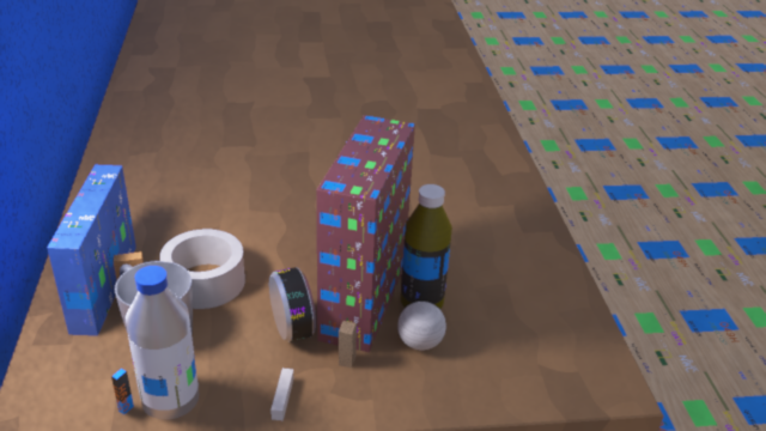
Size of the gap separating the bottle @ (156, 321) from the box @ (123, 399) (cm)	0.8 cm
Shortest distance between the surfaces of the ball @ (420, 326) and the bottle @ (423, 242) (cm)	2.3 cm
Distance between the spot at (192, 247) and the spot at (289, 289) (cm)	20.2 cm
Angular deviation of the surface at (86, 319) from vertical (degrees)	0 deg
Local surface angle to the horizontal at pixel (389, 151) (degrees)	0 deg
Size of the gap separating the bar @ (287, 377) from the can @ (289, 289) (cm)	3.8 cm
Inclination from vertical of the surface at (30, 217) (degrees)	0 deg
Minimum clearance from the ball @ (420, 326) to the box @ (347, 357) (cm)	5.3 cm
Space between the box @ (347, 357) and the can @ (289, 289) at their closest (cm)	3.3 cm
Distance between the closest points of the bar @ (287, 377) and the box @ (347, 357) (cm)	5.5 cm
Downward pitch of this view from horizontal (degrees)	35 deg
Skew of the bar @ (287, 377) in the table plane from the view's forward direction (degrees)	4 deg
